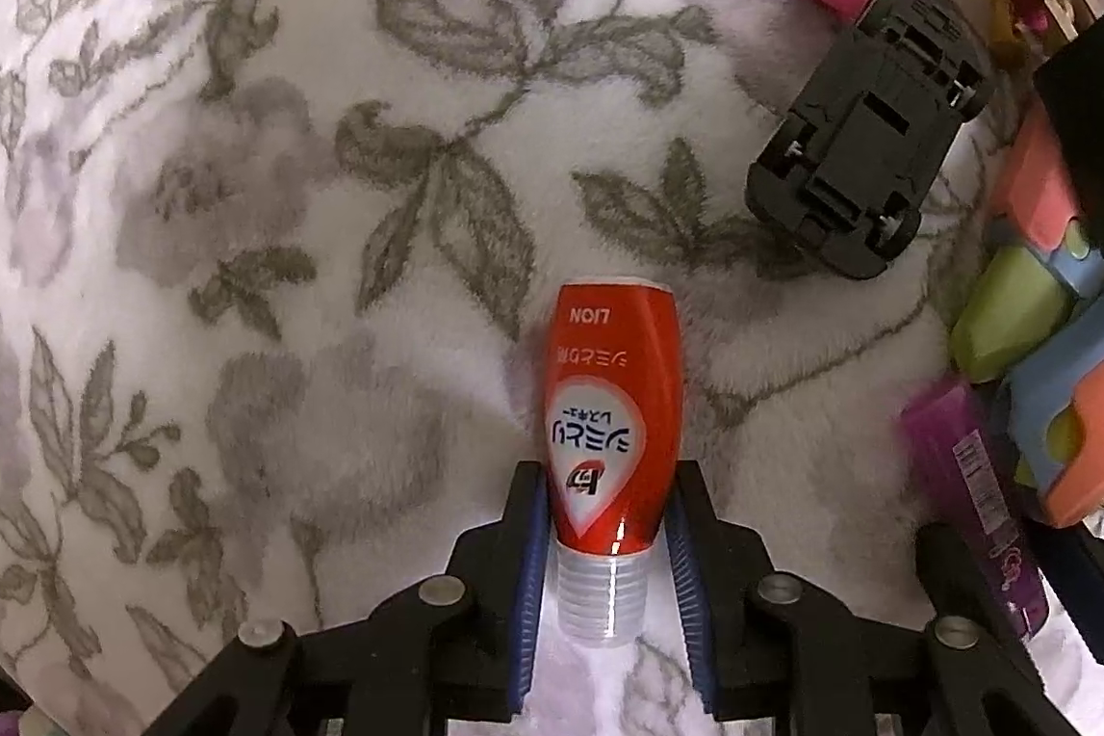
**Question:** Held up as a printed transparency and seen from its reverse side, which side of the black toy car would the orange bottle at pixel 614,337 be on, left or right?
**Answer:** right

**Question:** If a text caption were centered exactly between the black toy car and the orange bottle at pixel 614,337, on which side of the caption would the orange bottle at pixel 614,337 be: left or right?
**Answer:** left

